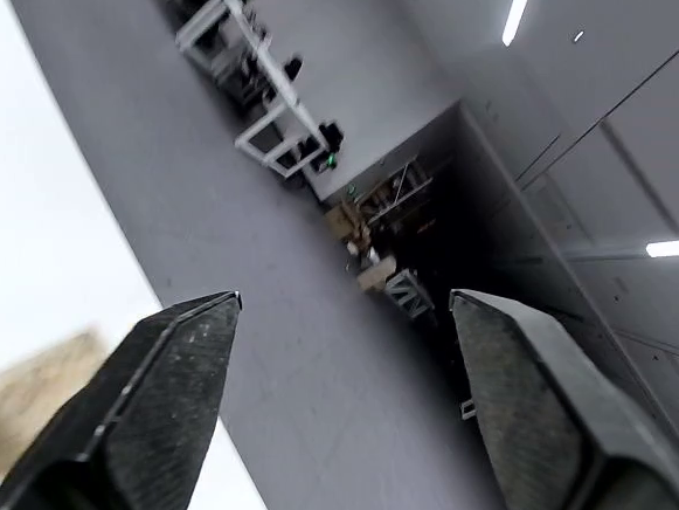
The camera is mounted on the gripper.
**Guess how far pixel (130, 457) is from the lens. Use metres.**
About 0.055 m.

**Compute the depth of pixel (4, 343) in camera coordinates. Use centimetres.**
About 29.4 cm.

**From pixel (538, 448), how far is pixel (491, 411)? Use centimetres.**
About 1.7 cm.

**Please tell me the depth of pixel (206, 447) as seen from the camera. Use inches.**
About 3.2 in.

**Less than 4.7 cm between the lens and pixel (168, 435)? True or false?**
False.

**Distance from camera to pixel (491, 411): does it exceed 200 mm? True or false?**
False.

